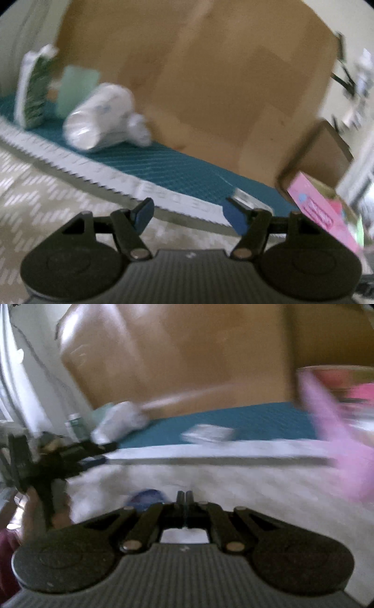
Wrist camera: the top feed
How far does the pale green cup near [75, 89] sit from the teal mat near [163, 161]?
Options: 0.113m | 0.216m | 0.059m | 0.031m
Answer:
0.216m
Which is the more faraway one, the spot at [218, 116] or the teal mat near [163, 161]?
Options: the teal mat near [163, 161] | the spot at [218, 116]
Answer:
the spot at [218, 116]
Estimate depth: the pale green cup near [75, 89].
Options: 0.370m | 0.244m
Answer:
0.244m
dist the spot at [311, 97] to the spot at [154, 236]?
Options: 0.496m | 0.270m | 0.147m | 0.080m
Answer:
0.496m
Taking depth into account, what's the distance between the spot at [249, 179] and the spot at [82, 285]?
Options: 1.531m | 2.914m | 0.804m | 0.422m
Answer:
0.422m
